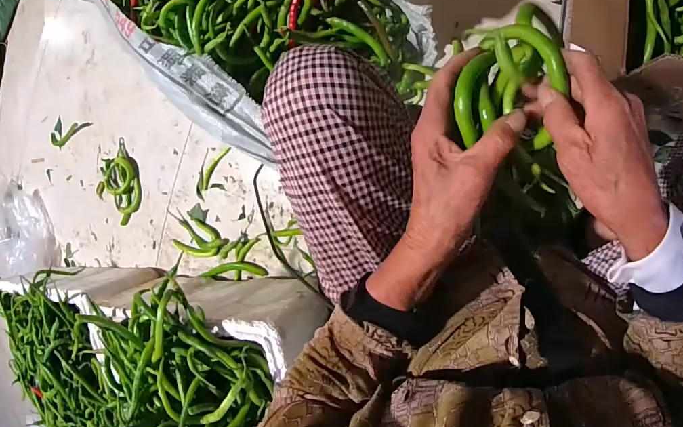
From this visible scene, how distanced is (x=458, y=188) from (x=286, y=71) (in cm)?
16.8

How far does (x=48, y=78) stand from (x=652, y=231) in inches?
62.04

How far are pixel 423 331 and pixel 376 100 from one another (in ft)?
0.677

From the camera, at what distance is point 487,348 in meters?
0.325

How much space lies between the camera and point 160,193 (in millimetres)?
948

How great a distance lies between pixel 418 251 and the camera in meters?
0.306

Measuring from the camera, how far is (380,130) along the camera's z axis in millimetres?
347

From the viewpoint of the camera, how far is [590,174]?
22.0 centimetres

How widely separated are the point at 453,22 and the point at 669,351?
0.642 meters

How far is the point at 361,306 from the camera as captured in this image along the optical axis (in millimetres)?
327

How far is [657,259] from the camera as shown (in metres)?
0.209

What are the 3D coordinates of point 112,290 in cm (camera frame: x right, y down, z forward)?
(-49.3, 17.3, 78.5)

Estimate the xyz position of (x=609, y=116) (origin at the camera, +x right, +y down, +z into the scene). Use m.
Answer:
(0.159, -0.056, 0.208)

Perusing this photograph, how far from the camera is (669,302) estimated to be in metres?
0.218

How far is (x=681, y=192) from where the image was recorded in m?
0.322

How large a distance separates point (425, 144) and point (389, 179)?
0.255ft

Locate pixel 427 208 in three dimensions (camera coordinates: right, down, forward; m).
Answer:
(0.062, -0.004, 0.297)
